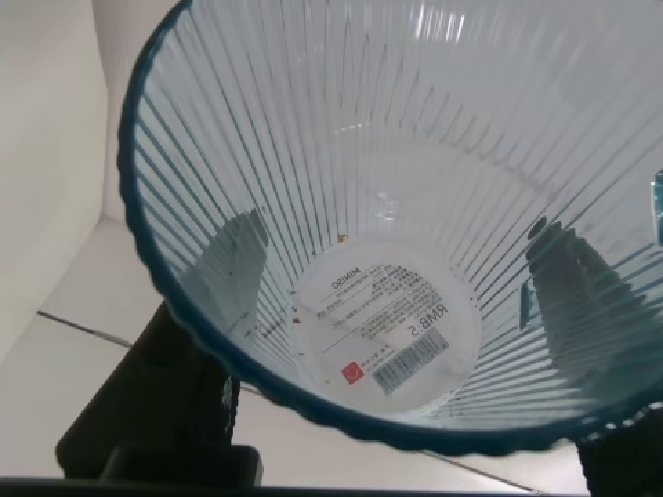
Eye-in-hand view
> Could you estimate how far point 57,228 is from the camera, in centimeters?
47.2cm
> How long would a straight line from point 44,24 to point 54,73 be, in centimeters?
4.7cm
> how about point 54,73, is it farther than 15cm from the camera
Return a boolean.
true
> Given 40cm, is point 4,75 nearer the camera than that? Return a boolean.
true
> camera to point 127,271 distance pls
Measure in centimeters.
60.2cm
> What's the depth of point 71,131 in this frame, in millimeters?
378mm
